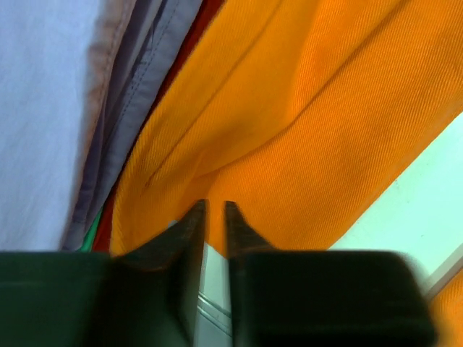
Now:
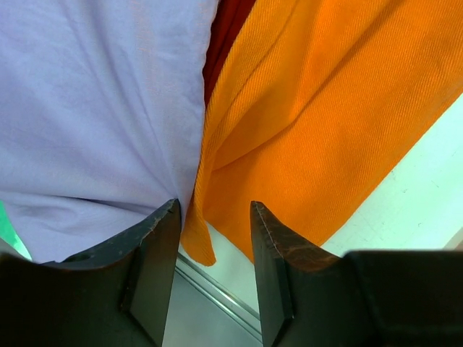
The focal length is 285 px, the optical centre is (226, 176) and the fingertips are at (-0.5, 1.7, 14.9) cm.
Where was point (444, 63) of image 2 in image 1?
[461, 66]
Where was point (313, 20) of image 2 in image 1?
[317, 10]
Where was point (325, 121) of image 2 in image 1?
[325, 125]
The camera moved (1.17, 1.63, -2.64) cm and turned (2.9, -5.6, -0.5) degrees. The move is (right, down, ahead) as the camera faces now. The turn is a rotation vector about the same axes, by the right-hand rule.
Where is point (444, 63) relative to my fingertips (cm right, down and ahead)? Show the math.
Match in image 1: (461, 66)
Lens distortion: small
With the camera's turn undone = (461, 66) rotated by (-2.9, 5.6, 0.5) degrees = (508, 75)
Shift in x = 508 - 444 = 64 px
Pixels from centre = 508 - 226 = 282 px
Depth = (focal length * move right - pixels from centre * move ahead) / shift = (285 * 1.17 - 282 * (-2.64)) / 64 = (333.45 - (-744.48)) / 64 = 1077.93 / 64 = 16.8 cm
Right of the camera: about 13.0 cm
Down from the camera: about -6.8 cm
From the fingertips = (right, down, depth) - fingertips = (13.0, -6.8, 16.8) - (-0.5, 1.7, 14.9) = (13.5, -8.5, 1.9) cm
Between the fingers? no
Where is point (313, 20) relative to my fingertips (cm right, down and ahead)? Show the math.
Match in image 1: (317, 10)
Lens distortion: small
With the camera's turn undone = (317, 10) rotated by (-2.9, 5.6, 0.5) degrees = (347, 24)
Shift in x = 347 - 313 = 34 px
Pixels from centre = 347 - 226 = 121 px
Depth = (focal length * move right - pixels from centre * move ahead) / shift = (285 * 1.17 - 121 * (-2.64)) / 34 = (333.45 - (-319.44)) / 34 = 652.89 / 34 = 19.2 cm
Right of the camera: about 6.0 cm
Down from the camera: about -10.6 cm
From the fingertips = (right, down, depth) - fingertips = (6.0, -10.6, 19.2) - (-0.5, 1.7, 14.9) = (6.5, -12.3, 4.3) cm
Between the fingers? no
